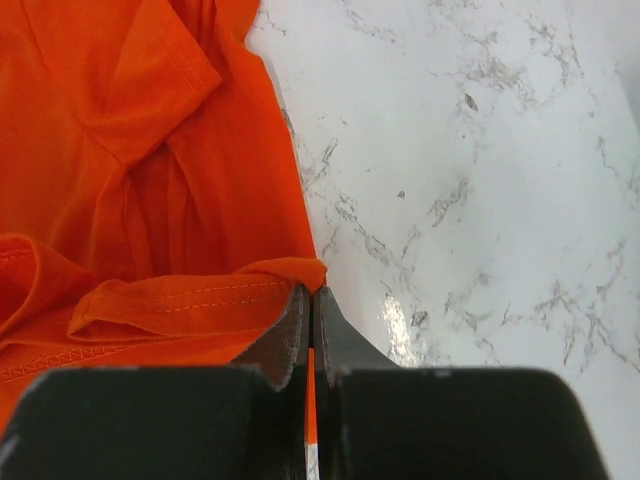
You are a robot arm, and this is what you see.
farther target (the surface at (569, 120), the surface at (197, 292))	the surface at (569, 120)
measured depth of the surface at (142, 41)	23.4cm
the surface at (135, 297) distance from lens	15.3cm
